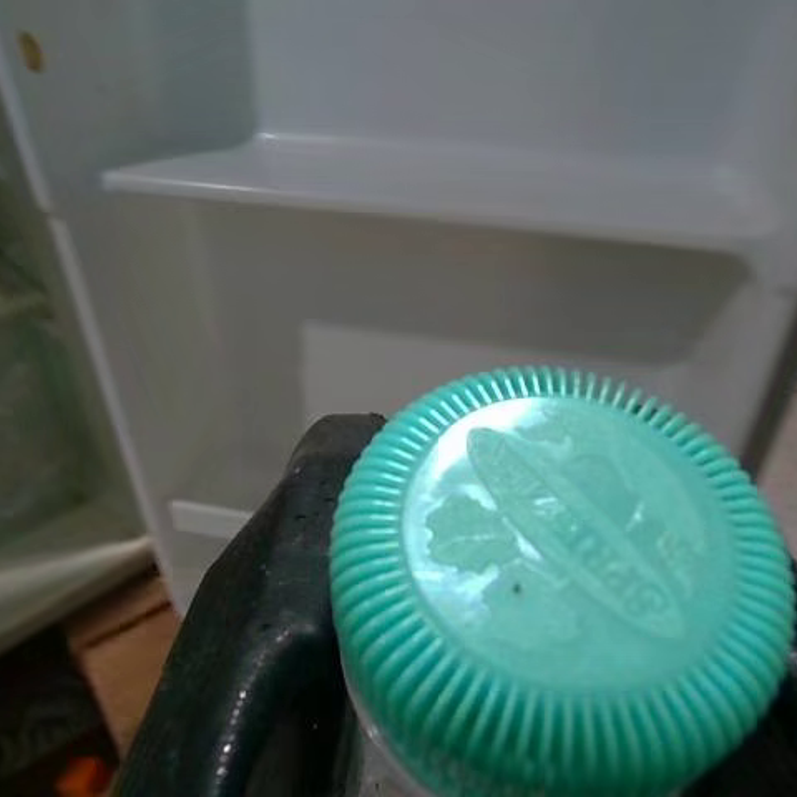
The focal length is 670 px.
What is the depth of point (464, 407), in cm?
6.5
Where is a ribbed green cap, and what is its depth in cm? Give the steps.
Location: (562, 576)
Edges: (332, 582), (791, 582)
Size in pixels = 791 − 332 = 459 px
Real size ≈ 4.1 cm
Depth = focal length × real size ÷ size in pixels = 670 × 4.1 ÷ 459 = 6.0 cm
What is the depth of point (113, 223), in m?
0.34
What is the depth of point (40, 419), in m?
0.58
